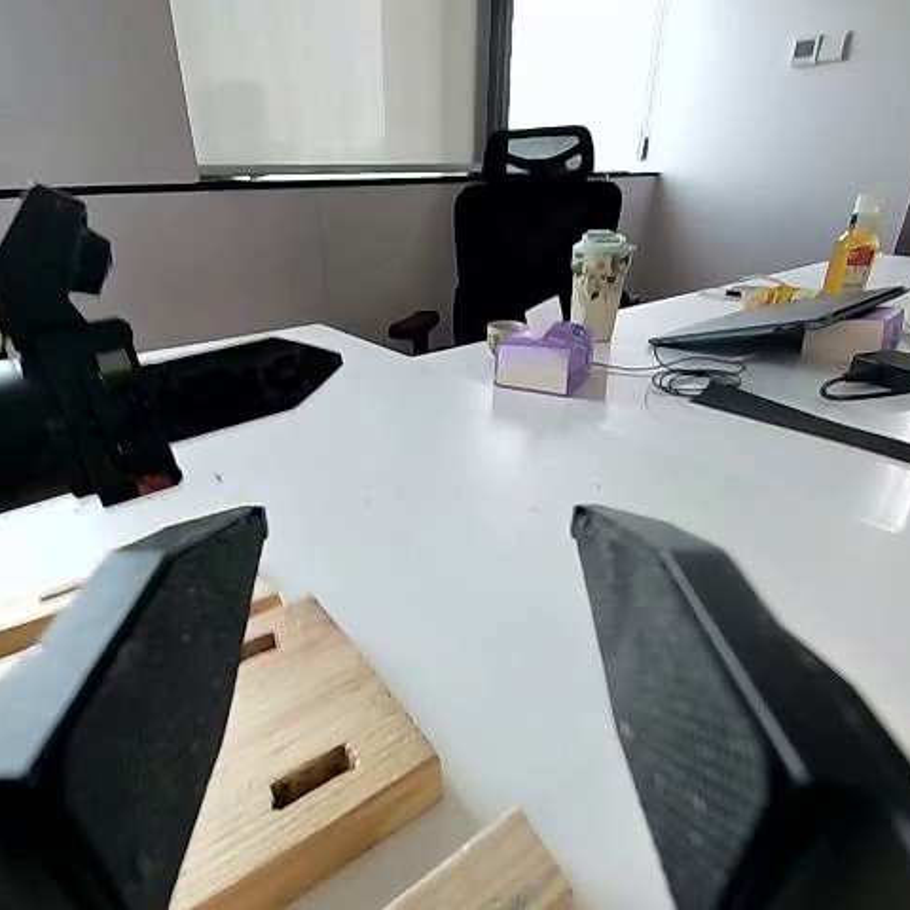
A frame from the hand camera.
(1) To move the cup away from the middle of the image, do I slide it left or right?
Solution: right
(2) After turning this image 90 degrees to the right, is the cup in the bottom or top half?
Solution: bottom
